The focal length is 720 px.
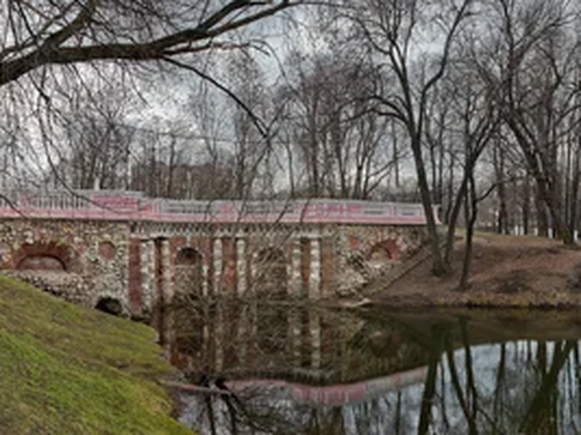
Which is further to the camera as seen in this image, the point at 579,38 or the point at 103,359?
the point at 579,38

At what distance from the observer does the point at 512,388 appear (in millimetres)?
13770

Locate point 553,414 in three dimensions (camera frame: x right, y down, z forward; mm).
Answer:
(4381, 3274, 11713)

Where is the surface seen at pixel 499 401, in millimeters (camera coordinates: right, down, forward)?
(3746, 3289, 12696)

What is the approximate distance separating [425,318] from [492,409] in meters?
12.2

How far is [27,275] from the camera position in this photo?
2194cm

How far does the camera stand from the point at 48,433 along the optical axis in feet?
21.1

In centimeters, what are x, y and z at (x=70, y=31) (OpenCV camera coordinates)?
(-171, -147, 587)

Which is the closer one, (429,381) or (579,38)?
(429,381)

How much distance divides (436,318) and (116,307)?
1045cm

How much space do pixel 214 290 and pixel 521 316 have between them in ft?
35.8

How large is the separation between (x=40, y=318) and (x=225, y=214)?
45.6 ft

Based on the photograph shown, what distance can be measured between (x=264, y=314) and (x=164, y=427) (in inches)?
602

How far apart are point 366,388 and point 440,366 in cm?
296

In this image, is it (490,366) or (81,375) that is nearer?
(81,375)

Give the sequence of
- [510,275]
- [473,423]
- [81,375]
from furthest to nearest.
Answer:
[510,275] > [473,423] > [81,375]

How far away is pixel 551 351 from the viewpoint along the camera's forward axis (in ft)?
57.3

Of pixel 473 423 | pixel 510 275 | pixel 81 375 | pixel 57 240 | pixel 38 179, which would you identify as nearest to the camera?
pixel 38 179

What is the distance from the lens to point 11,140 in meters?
5.80

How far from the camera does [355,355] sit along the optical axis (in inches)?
681

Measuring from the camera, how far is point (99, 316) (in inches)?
724

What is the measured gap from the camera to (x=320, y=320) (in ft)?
78.8

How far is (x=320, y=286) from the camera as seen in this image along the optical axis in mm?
29359
